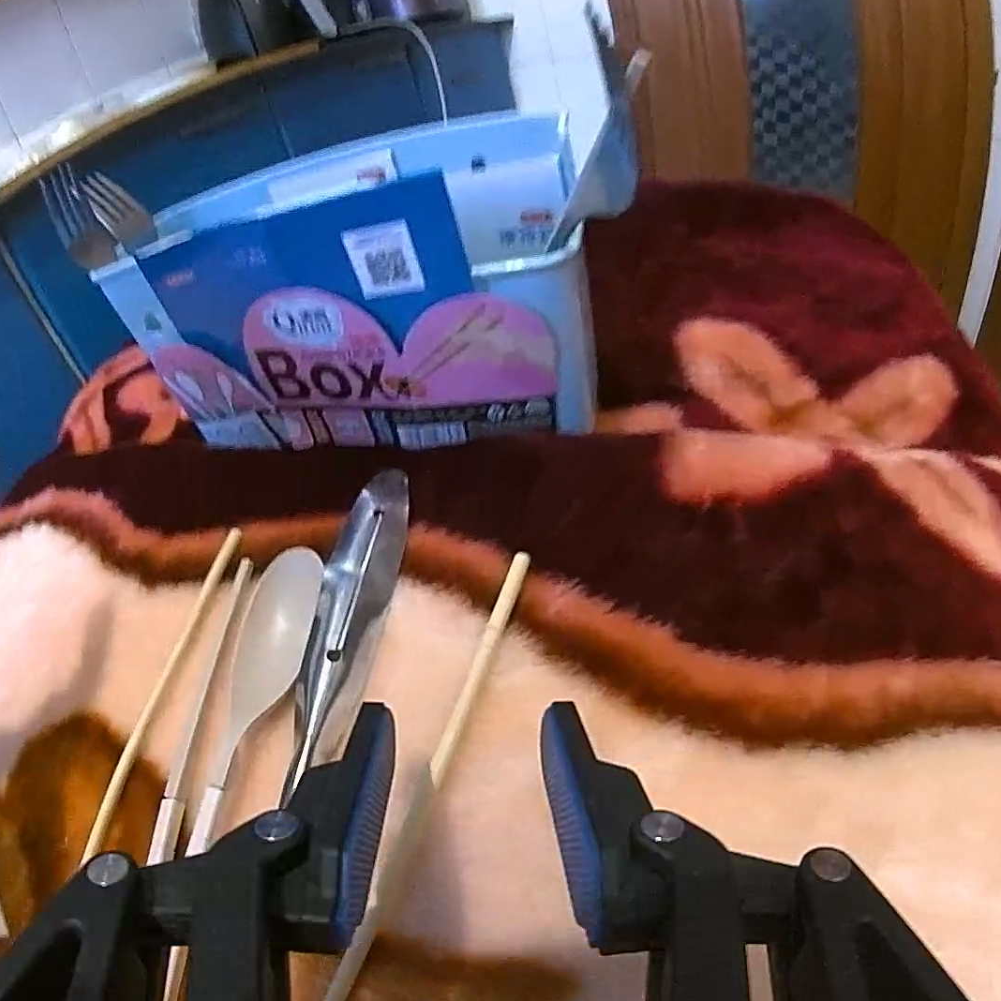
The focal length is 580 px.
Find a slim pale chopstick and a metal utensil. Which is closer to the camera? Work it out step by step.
Slim pale chopstick: at (407, 842), depth: about 13.1 cm
Metal utensil: at (360, 575), depth: about 17.5 cm
Comparison: 13.1 < 17.5
Closer: slim pale chopstick
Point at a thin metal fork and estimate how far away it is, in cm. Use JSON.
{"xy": [115, 207], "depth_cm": 18.7}
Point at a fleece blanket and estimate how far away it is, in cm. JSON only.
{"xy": [808, 596], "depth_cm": 14.3}
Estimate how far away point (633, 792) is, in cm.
8.9
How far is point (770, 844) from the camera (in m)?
0.110
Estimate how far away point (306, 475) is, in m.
0.220
